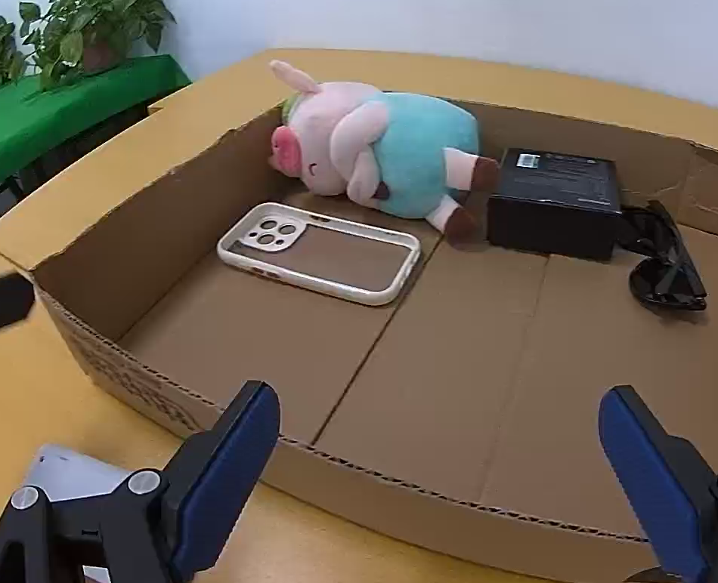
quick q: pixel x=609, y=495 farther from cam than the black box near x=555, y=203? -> No.
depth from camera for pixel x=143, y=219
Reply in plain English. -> Maybe 29.9 cm.
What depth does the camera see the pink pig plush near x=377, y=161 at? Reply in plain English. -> Looks like 34.0 cm.
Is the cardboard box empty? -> No, it holds several things.
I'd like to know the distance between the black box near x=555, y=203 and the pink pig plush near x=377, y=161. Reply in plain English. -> 13.7 cm or so.
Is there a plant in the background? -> Yes, a leafy green one.
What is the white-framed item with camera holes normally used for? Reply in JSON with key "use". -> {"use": "protecting a phone"}
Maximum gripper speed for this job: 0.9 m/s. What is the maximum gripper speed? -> 0.9 m/s
